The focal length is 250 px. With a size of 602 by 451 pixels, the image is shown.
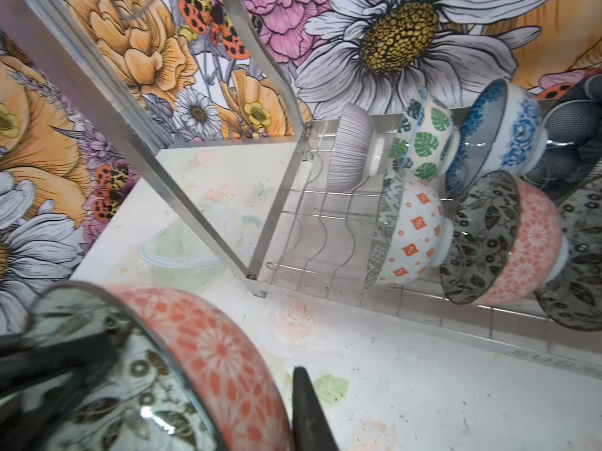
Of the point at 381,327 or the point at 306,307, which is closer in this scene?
the point at 381,327

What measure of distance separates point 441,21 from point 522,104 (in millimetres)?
184

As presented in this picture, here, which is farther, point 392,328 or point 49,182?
point 49,182

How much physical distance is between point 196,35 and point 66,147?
1.241 feet

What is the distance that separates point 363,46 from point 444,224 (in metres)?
0.306

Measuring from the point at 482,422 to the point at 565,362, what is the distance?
0.085 meters

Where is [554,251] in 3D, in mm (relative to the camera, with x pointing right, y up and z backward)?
(180, -18, -201)

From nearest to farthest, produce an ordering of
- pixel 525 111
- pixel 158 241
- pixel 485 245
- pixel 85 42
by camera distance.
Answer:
pixel 525 111, pixel 485 245, pixel 158 241, pixel 85 42

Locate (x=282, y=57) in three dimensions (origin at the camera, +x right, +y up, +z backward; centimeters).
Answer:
(-3.6, 27.5, -45.7)

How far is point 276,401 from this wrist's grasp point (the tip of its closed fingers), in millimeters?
21

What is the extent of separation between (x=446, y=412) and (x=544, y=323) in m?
0.129

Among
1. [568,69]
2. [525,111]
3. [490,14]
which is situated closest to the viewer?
[525,111]

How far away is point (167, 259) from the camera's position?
459mm

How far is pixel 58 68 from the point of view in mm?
128

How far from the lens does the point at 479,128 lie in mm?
343

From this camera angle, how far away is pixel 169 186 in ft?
0.653

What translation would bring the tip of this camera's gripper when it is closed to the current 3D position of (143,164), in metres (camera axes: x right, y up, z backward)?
(-0.107, 0.098, -0.089)

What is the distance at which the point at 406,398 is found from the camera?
0.262 meters

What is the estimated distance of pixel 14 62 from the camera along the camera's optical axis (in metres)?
0.446

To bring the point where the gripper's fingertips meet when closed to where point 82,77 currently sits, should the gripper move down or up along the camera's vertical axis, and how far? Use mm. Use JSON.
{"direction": "up", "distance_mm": 135}

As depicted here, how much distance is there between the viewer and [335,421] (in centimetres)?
26.4

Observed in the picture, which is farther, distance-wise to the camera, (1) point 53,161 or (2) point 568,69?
(1) point 53,161

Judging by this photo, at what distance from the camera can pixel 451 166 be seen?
36.2 cm

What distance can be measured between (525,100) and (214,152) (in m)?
0.547

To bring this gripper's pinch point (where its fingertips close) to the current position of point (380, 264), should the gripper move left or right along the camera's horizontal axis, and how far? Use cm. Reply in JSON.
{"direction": "right", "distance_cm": 8.3}

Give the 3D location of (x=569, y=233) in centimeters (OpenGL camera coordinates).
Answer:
(24.9, -0.8, -26.5)

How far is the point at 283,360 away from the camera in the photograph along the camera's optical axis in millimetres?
310
